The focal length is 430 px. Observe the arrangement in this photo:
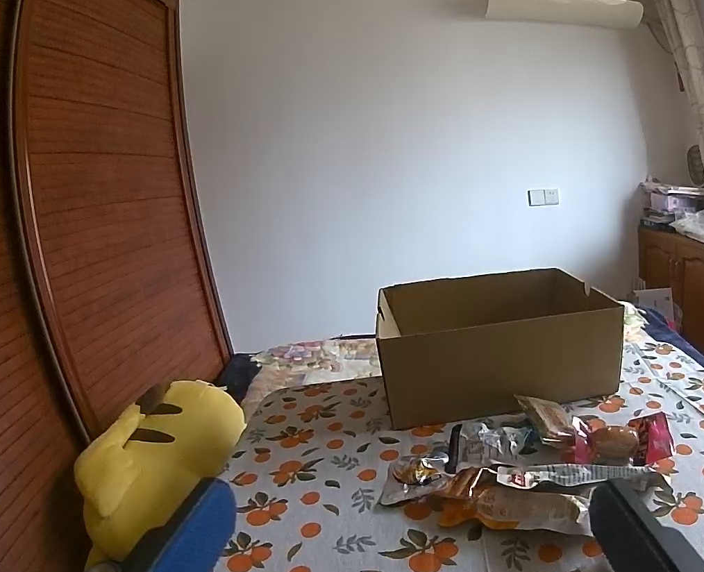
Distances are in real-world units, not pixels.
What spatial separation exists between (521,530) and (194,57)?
262.9 cm

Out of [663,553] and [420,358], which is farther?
[420,358]

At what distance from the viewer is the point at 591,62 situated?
1.88 m

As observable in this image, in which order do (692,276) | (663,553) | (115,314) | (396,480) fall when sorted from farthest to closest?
(692,276), (115,314), (396,480), (663,553)

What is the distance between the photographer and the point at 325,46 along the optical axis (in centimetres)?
204.1

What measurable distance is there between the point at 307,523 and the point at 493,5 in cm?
227.1

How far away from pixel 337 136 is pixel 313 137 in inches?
5.00

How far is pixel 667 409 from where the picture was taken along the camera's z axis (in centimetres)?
39.8

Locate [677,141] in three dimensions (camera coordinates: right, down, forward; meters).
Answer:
(1.840, -0.968, 1.884)

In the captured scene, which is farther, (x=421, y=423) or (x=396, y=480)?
(x=421, y=423)

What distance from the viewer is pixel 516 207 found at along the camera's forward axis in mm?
2125

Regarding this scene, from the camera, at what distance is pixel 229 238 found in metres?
2.33

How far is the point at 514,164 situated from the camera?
207.6cm

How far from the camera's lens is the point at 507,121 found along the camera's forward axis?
79.93 inches

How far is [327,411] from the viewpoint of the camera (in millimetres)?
569

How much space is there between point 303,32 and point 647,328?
2159 mm

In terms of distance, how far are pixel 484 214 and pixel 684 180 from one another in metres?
1.30

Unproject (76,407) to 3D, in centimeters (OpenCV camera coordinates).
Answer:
(-53.4, 19.9, 66.6)

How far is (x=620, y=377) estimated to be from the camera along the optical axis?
0.46 meters

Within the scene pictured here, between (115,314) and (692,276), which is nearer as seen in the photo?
(115,314)

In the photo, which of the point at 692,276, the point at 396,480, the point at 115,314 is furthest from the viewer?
the point at 692,276

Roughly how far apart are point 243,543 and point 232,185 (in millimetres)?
2153

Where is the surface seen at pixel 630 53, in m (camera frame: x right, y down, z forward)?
(1.501, -1.452, 1.817)
